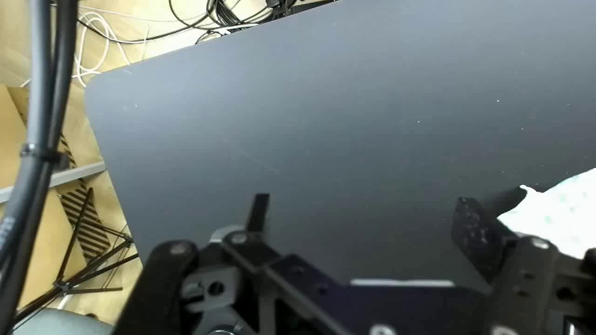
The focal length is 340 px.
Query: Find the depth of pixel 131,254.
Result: 1.776 m.
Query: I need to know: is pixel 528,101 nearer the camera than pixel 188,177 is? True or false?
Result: True.
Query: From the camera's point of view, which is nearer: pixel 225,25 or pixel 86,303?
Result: Pixel 225,25.
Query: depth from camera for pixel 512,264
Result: 0.098 m.
